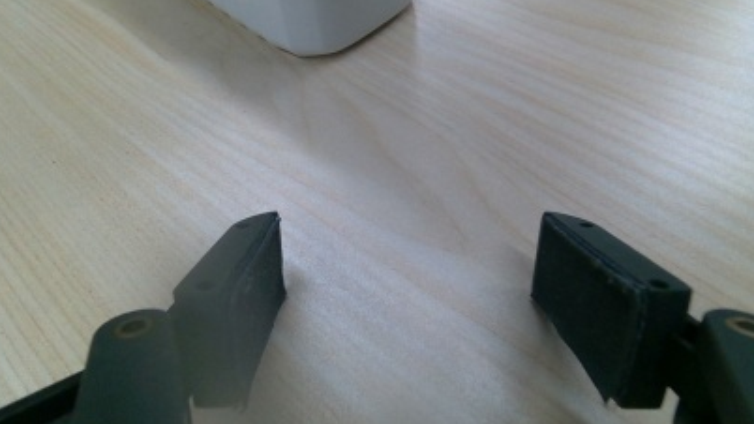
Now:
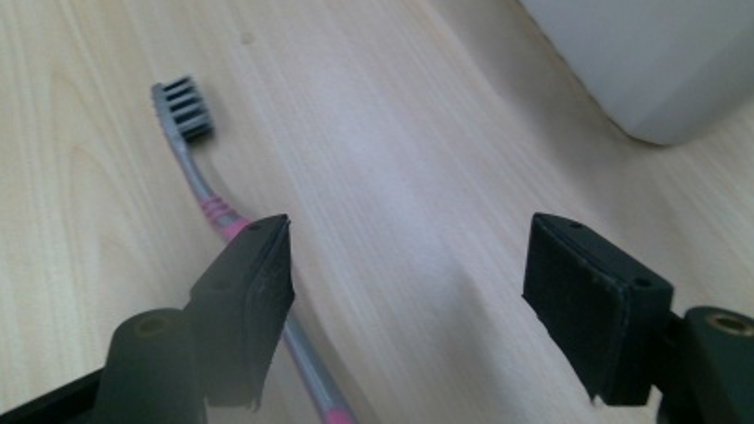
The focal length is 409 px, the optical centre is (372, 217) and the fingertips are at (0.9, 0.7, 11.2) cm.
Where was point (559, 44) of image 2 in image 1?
[218, 4]
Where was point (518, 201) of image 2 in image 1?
[190, 145]
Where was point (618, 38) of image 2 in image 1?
out of view
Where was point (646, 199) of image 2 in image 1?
[328, 104]
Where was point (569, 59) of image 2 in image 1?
[230, 12]
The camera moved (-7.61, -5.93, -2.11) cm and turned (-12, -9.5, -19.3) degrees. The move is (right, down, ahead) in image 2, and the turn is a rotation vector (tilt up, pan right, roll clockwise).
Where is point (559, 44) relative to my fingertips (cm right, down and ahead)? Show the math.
Match in image 1: (218, 4)
Lens distortion: small
Without the rotation = (218, 4) rotated by (12, 9.5, 19.3) degrees = (375, -143)
Shift in y = -143 - 44 = -187 px
Pixels from centre = -143 - 217 = -360 px
Depth = (focal length * move down - pixels from centre * move ahead) / shift = (409 * (-5.93) - (-360) * (-2.11)) / (-187) = (-2425.37 - 759.6) / (-187) = -3184.97 / (-187) = 17.0 cm
Right of the camera = (x - centre x) * depth / focal length = (559 - 372) * 17.0 / 409 = 7.8 cm
Down from the camera = (y - centre y) * depth / focal length = (44 - 217) * 17.0 / 409 = -7.2 cm
From the fingertips = (right, down, depth) - fingertips = (7.8, -7.2, 17.0) - (0.9, 0.7, 11.2) = (6.9, -7.9, 5.8) cm
Between the fingers? no
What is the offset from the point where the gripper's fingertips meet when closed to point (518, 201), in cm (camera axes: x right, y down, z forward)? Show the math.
Match in image 1: (190, 145)
Lens distortion: small
Without the rotation = (190, 145) rotated by (12, 9.5, 19.3) degrees = (304, 12)
Shift in x = 304 - 518 = -214 px
Pixels from centre = 304 - 372 = -68 px
Depth = (focal length * move right - pixels from centre * move ahead) / shift = (409 * (-7.61) - (-68) * (-2.11)) / (-214) = (-3112.49 - 143.48) / (-214) = -3255.97 / (-214) = 15.2 cm
Right of the camera = (x - centre x) * depth / focal length = (518 - 372) * 15.2 / 409 = 5.4 cm
Down from the camera = (y - centre y) * depth / focal length = (201 - 217) * 15.2 / 409 = -0.6 cm
From the fingertips = (right, down, depth) - fingertips = (5.4, -0.6, 15.2) - (0.9, 0.7, 11.2) = (4.5, -1.3, 4.0) cm
Between the fingers? no
